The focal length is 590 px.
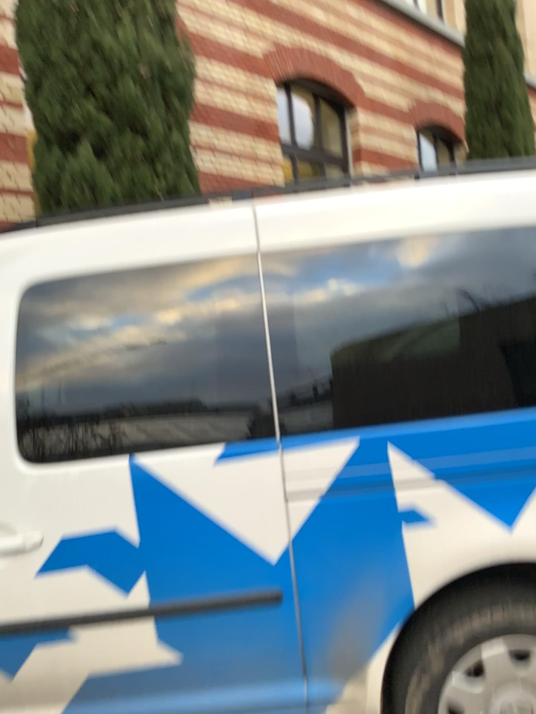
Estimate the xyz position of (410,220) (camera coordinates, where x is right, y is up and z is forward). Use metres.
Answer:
(0.43, 0.38, 1.75)

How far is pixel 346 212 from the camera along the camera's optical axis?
1.79 meters

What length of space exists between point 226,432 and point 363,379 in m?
0.40

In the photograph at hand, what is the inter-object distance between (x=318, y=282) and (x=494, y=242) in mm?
521

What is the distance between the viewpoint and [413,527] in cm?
155

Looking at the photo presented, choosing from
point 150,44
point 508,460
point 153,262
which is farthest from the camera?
point 150,44

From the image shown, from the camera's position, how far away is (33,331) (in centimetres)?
167

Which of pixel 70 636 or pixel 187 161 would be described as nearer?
pixel 70 636

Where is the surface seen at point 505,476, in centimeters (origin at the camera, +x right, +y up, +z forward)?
(63, -34, 155)

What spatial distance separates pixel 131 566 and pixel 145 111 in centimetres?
326

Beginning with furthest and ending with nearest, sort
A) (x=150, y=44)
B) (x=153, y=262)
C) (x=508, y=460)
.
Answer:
(x=150, y=44), (x=153, y=262), (x=508, y=460)

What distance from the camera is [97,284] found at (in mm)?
1725

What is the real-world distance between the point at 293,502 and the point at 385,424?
1.06ft

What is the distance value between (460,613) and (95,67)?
3.84 meters

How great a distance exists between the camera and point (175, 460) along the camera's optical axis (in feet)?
5.19

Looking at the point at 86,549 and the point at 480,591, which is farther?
the point at 480,591

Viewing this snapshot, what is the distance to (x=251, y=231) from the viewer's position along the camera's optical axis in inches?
69.4

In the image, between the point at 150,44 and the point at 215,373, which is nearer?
the point at 215,373

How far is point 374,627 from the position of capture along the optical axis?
155 cm

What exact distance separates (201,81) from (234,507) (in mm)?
3667

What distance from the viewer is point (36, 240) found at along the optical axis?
183 centimetres

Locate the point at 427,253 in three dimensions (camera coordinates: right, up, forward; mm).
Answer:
(462, 275, 1693)

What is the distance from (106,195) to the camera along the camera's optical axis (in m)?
3.86
